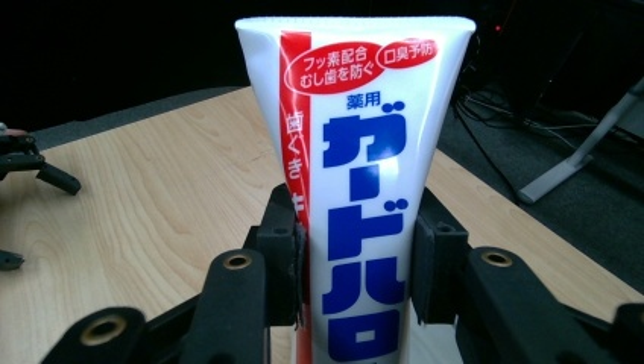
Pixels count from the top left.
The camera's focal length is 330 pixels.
Measured from the camera, the closer of pixel 58,275 and pixel 363,70 is pixel 363,70.
The segment joining the toothpaste tube located at 357,152 and pixel 309,219 has a length of 2.0 centimetres.
From the look of it, the toothpaste tube located at 357,152 is 7.6 centimetres from the camera.
Of pixel 75,179 and pixel 486,105, the more remote from the camera is pixel 486,105.
The segment joining pixel 363,70 and pixel 75,179 has a length of 40.7 centimetres.
